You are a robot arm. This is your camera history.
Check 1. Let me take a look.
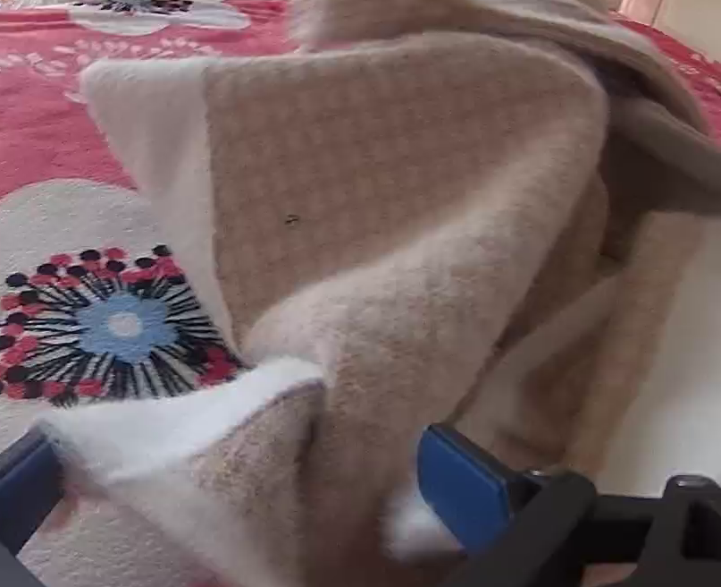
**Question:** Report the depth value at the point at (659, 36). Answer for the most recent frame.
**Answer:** 1176 mm from the camera.

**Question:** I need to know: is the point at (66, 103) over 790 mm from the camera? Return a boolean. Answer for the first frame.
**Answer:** false

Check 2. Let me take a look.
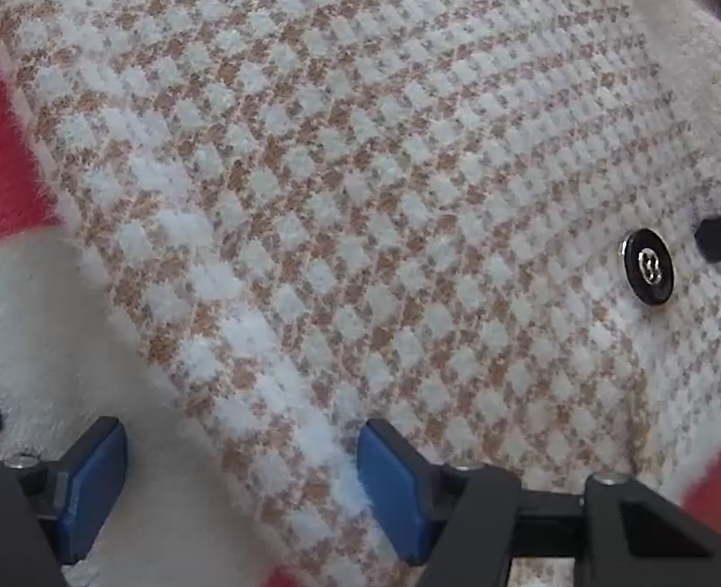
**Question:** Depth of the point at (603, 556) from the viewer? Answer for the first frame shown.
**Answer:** Its depth is about 94 mm.

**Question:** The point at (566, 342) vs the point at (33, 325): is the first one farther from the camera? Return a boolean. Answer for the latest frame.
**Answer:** true

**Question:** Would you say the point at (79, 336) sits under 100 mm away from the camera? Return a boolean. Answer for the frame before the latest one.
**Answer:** false

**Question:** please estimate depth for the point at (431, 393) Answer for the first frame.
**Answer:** Depth: 166 mm.

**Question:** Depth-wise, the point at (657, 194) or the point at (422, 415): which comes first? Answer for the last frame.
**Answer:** the point at (422, 415)

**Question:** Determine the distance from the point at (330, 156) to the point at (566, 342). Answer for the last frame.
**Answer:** About 86 mm, straight-line.

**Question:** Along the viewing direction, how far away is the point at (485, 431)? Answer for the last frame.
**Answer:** I'd say 168 mm.

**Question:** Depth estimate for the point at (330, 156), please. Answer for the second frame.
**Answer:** Maybe 164 mm.

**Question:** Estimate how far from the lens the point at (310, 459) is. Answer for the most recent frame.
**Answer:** 138 mm, roughly.

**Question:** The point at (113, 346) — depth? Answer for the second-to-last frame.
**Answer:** About 260 mm from the camera.

